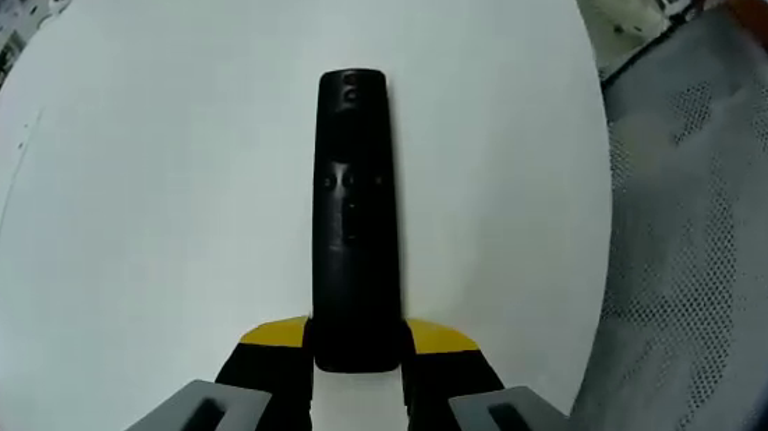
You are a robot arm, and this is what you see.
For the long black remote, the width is 3.8 cm.
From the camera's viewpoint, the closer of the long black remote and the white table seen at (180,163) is the long black remote.
